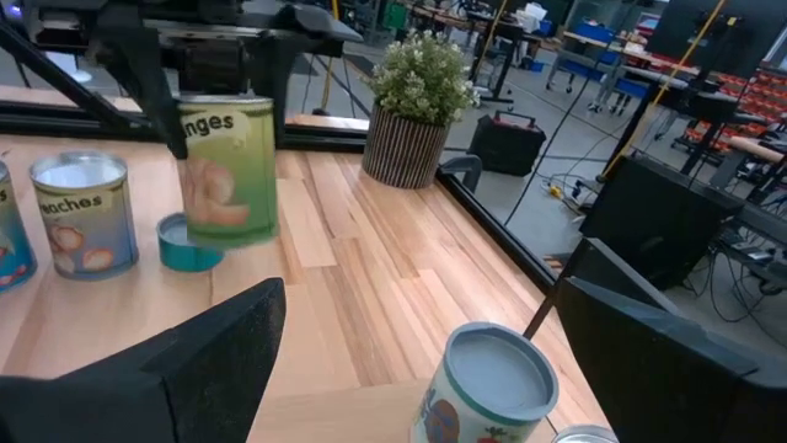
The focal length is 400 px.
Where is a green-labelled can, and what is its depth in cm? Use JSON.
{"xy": [228, 172], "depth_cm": 25.9}
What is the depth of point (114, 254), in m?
0.370
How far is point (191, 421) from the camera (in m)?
0.066
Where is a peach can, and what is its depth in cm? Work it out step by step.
Location: (81, 228)
Edges: (75, 150), (92, 278)
Size in pixels = sqrt((92 - 75)^2 + (278 - 150)^2) = 129 px
Physical size: about 11.6 cm
Distance = focal length * physical size / size in pixels = 400 * 11.6 / 129 = 36.0 cm
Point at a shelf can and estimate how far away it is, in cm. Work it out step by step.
Location: (492, 382)
Edges: (431, 382), (557, 382)
Size in pixels = 557 - 431 = 126 px
Physical size: about 7.1 cm
Distance = focal length * physical size / size in pixels = 400 * 7.1 / 126 = 22.5 cm
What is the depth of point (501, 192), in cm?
288.4
